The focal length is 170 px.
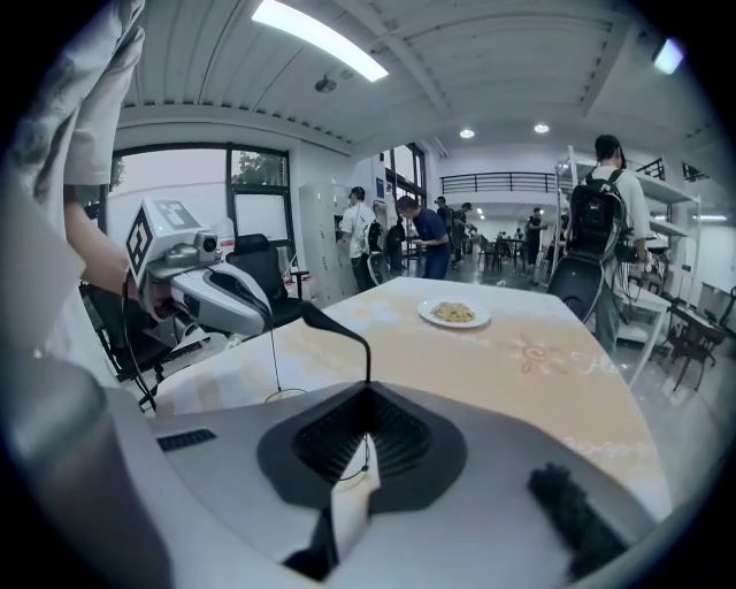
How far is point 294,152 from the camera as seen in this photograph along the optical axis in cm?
212.0

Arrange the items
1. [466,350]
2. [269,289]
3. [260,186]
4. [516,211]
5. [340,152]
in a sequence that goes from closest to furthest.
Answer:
1. [466,350]
2. [269,289]
3. [260,186]
4. [340,152]
5. [516,211]

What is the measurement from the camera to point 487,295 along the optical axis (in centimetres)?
46.4

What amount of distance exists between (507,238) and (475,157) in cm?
225.1

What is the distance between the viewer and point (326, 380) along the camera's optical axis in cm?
20.3

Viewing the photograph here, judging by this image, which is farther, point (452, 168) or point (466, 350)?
point (452, 168)

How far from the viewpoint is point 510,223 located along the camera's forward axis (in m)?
3.35

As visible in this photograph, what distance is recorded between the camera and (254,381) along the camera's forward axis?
0.630ft

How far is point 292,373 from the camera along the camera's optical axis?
0.21 metres

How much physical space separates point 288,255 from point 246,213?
0.91 metres

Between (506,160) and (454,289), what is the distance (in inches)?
197.54

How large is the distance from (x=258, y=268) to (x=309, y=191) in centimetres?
139.6

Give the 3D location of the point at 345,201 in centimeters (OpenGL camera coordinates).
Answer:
(-43.1, 150.5, -253.0)

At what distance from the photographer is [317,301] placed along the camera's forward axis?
262.6cm

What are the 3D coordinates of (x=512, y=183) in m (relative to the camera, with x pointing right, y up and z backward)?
(3.342, 2.702, -3.010)

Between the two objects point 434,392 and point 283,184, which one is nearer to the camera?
point 434,392

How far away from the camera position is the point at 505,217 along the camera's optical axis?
3.38 metres
